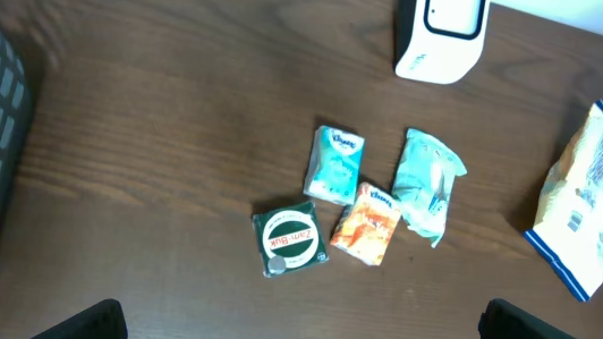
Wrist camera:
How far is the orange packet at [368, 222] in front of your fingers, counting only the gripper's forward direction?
About 25.3 centimeters, forward only.
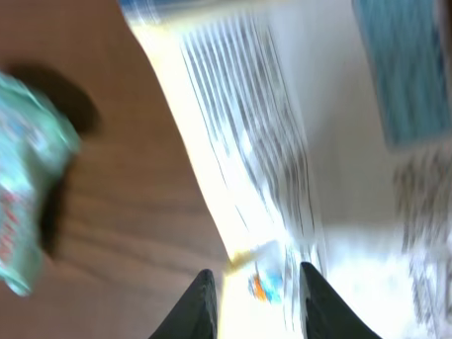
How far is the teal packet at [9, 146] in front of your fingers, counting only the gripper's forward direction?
About 9.0 centimeters, forward only.
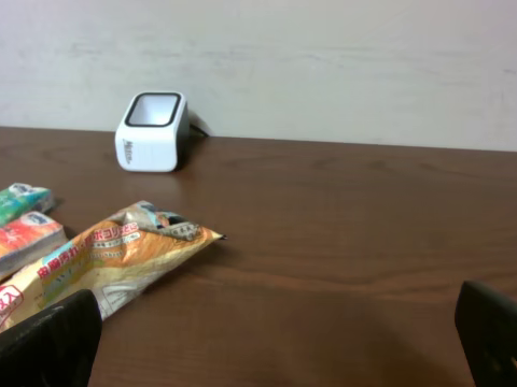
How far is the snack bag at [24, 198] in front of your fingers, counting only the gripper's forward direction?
About 27.8 centimeters, forward only.
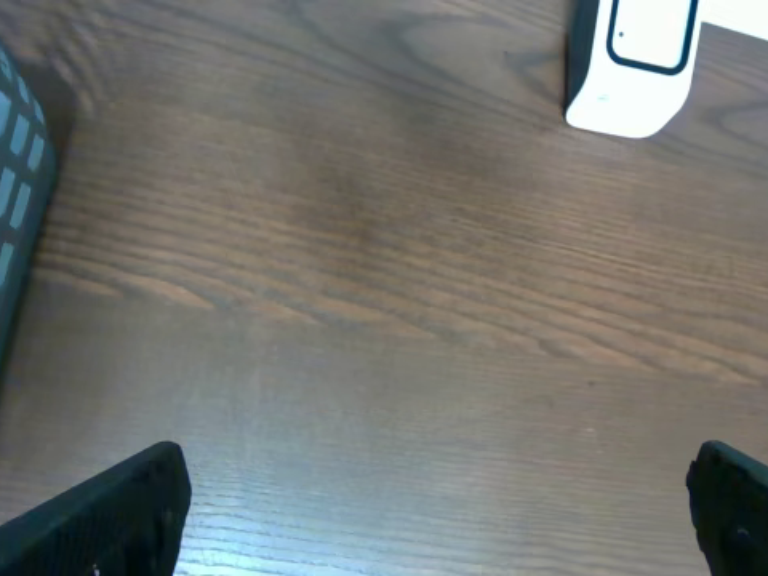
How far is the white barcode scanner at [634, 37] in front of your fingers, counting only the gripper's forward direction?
About 37.5 centimeters, forward only.
